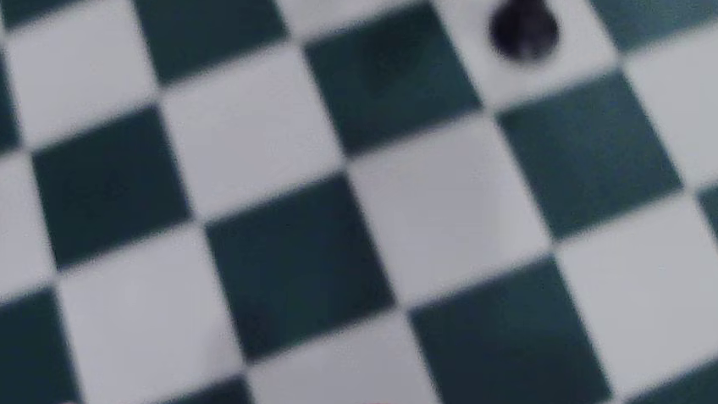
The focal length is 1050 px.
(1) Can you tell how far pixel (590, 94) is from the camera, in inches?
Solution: 10 inches
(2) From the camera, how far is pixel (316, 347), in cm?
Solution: 22 centimeters
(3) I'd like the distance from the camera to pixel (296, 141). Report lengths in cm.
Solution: 25 centimeters
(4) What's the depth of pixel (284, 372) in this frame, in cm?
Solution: 22 centimeters
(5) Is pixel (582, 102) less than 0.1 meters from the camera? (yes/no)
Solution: no
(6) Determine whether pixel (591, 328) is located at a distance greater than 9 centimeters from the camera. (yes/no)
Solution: yes
